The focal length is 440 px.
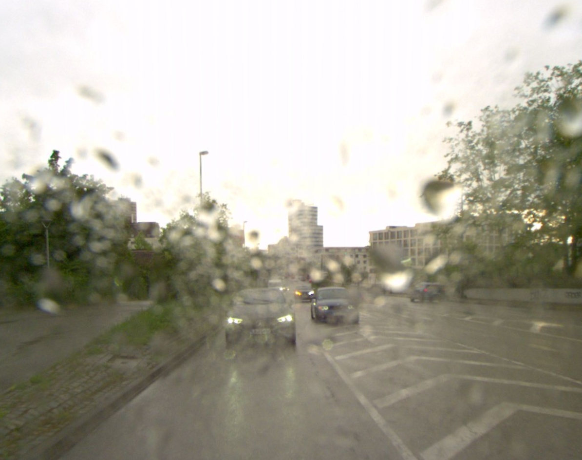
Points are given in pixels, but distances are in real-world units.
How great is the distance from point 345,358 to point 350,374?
5.61 feet

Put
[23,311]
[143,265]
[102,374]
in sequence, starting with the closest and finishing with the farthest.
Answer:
[102,374] → [23,311] → [143,265]

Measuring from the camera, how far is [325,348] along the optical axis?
11086 millimetres

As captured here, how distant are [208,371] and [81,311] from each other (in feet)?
41.3

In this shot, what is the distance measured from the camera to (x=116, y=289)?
29599 millimetres

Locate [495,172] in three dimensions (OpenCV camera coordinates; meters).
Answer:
(15.89, -4.20, 36.07)

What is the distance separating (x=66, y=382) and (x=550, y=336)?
12282 millimetres

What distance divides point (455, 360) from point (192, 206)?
60.2m

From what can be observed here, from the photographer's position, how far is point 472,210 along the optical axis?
3297 cm

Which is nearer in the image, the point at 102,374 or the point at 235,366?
the point at 102,374

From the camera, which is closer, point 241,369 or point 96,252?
point 241,369

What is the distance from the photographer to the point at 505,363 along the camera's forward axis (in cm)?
848

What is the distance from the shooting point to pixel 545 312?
21.3m

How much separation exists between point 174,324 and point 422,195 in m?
29.8

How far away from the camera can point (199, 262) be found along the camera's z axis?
65.3ft

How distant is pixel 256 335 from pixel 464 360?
16.1 ft

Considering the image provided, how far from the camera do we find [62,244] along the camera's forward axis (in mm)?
22964

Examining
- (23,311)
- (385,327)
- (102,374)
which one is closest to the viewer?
(102,374)

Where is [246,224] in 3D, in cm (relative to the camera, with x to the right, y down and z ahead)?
(-614, -40, 6025)

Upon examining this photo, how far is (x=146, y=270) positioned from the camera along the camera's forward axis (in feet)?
143

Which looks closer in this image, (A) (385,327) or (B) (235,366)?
(B) (235,366)

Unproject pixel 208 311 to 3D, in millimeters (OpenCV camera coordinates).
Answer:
(-3647, 3591, 18852)

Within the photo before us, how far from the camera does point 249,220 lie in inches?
2374
